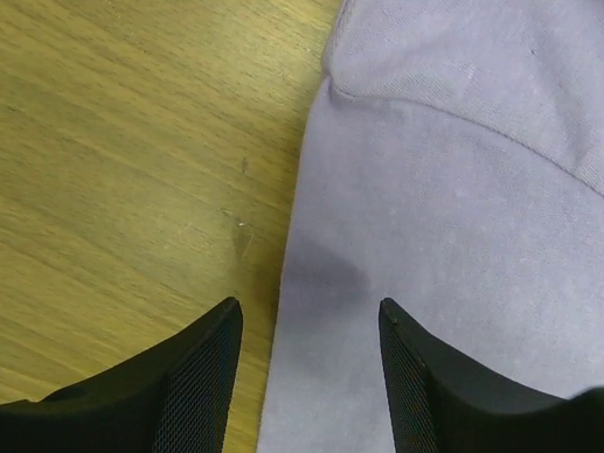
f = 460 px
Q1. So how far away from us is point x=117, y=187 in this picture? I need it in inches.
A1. About 6.3 in

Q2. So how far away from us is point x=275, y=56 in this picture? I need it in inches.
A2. About 5.8 in

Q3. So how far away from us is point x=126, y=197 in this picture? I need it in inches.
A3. About 6.3 in

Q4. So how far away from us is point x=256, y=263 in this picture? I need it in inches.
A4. About 6.4 in

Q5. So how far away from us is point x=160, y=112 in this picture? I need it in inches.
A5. About 6.0 in

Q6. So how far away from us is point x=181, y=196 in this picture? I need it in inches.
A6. About 6.3 in

